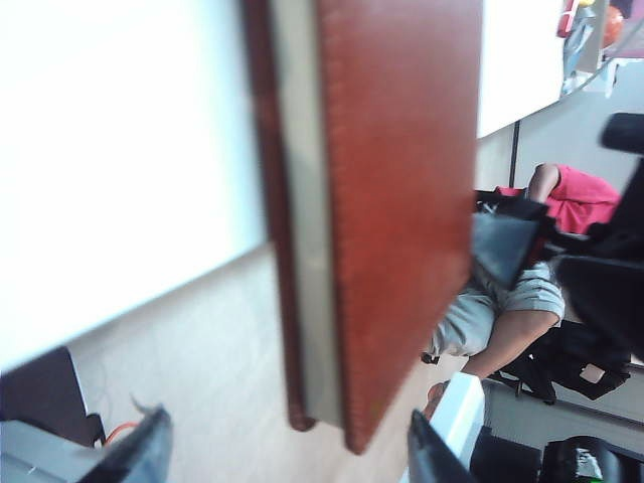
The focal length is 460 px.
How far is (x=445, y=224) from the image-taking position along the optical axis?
178mm

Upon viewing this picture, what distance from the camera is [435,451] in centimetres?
8.3

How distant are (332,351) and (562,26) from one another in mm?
693

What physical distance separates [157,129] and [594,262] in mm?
200

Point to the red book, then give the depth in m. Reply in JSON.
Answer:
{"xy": [403, 201], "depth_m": 0.132}

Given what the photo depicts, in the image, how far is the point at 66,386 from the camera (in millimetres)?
685

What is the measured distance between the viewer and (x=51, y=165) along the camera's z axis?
6.8 centimetres

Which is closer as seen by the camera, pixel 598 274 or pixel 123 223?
pixel 123 223

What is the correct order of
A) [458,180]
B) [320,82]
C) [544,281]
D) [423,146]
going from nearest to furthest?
[320,82] < [423,146] < [458,180] < [544,281]

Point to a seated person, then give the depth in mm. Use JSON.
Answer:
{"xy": [564, 201], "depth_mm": 1694}

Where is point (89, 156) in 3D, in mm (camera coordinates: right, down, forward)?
(-38, -14, 73)

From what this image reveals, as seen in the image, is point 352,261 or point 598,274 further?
point 598,274

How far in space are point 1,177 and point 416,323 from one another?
12.6cm

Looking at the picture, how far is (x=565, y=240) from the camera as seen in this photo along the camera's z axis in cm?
29.5

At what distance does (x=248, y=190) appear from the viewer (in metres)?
0.108

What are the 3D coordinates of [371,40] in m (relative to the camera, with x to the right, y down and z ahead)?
(0.009, -0.045, 0.102)

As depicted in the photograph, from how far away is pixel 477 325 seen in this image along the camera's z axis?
1.476 meters

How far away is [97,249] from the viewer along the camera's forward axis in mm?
76

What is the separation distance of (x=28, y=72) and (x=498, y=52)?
1.112 ft
